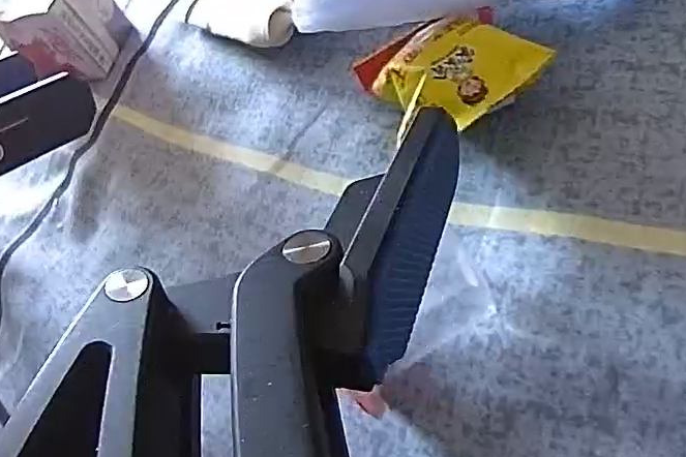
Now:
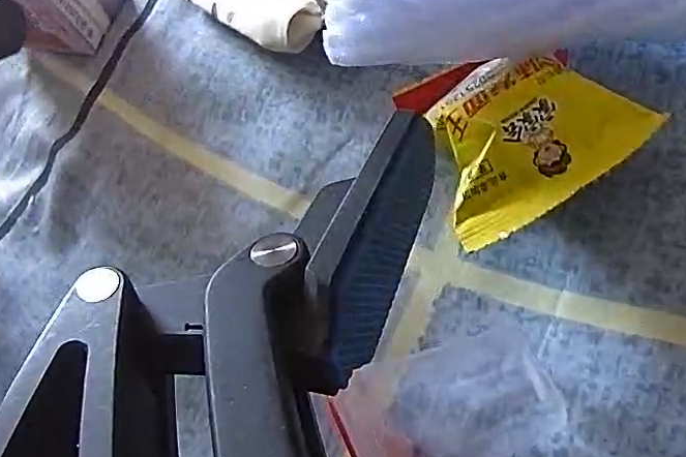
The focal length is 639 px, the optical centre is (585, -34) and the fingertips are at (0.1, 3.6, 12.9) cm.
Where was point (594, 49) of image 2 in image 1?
[514, 14]
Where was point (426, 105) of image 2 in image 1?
[380, 67]
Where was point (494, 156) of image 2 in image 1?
[426, 91]
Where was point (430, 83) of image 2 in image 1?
[383, 52]
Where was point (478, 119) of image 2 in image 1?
[414, 67]
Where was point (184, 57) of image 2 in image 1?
[185, 68]
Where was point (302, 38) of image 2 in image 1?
[282, 33]
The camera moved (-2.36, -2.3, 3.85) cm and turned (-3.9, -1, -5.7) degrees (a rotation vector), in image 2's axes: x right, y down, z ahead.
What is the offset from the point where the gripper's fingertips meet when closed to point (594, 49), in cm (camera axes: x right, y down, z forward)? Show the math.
In image 1: (514, 14)
Lens distortion: small
Corrected for the turn = (514, 14) rotated by (3.9, 1, 5.7) degrees = (523, -36)
Disparity in y = -36 − 49 = -85 px
Pixels from centre = -36 − (-34) = -2 px
Depth = (focal length × move down − pixels from centre × move ahead) ÷ disparity = (639 × (-2.3) − (-2) × 3.85) ÷ (-85) = (-1469.7 − (-7.7)) ÷ (-85) = -1462 ÷ (-85) = 17.2 cm
Right of the camera = (x − centre x) × depth ÷ focal length = (594 − 585) × 17.2 ÷ 639 = 0.2 cm
Down from the camera = (y − centre y) × depth ÷ focal length = (49 − (-34)) × 17.2 ÷ 639 = 2.2 cm
Offset = (right, down, depth) − fingertips = (0.2, 2.2, 17.2) − (0.1, 3.6, 12.9) = (0.1, -1.4, 4.3) cm
If I closed now, would that point be between the fingertips? no
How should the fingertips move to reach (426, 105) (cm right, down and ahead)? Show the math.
In image 1: (380, 67)
Lens distortion: small
Corrected for the turn = (380, 67) rotated by (3.9, 1, 5.7) degrees = (387, 2)
Disparity in y = 2 − 105 = -103 px
Pixels from centre = 2 − (-34) = 36 px
Depth = (focal length × move down − pixels from centre × move ahead) ÷ disparity = (639 × (-2.3) − 36 × 3.85) ÷ (-103) = (-1469.7 − 138.6) ÷ (-103) = -1608.3 ÷ (-103) = 15.6 cm
Right of the camera ≈ -4.0 cm
Down from the camera ≈ 3.5 cm
Offset = (right, down, depth) − fingertips = (-4.0, 3.5, 15.6) − (0.1, 3.6, 12.9) = (-4.1, -0.1, 2.7) cm
If I closed now, would that point be between the fingertips? no
